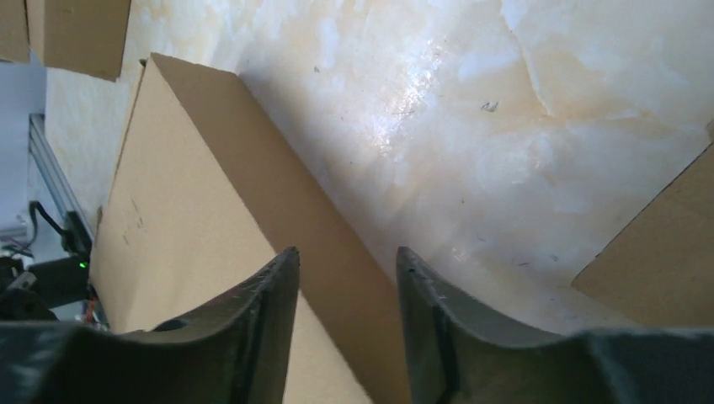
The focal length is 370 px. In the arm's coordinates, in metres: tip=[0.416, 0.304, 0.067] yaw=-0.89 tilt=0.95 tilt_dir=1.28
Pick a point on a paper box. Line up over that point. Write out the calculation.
Paper box: pixel (647, 277)
Going straight down, the gripper lands at: (403, 236)
Offset right in the picture ≈ 0.098 m
Offset up in the picture ≈ 0.003 m
Picture right, in the arm's axes = (cos(yaw), sin(yaw)) = (cos(-0.89), sin(-0.89)) = (0.629, -0.777)
Picture up, in the arm's axes = (-sin(yaw), cos(yaw)) = (0.777, 0.629)
Move = offset right × picture right + offset up × picture up = 0.098 × (0.629, -0.777) + 0.003 × (0.777, 0.629) = (0.064, -0.074) m
Target = tip + move = (0.416, 0.304) + (0.064, -0.074) = (0.480, 0.230) m
Length of the move = √(0.064² + (-0.074)²) = 0.098 m
Lined up already (within 0.02 m)? 0.098 ≥ 0.02, so no
